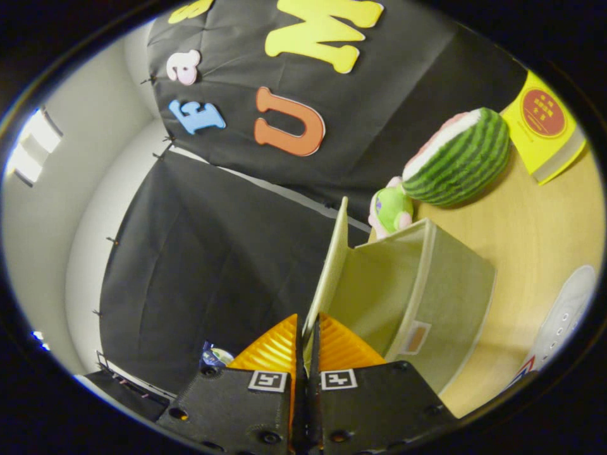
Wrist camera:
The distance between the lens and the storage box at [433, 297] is 15.7cm.
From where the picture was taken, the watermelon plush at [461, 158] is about 23.7cm away.
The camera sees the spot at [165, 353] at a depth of 67.5cm.
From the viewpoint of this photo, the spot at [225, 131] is 77.5cm away.
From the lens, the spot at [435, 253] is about 17.2cm away.
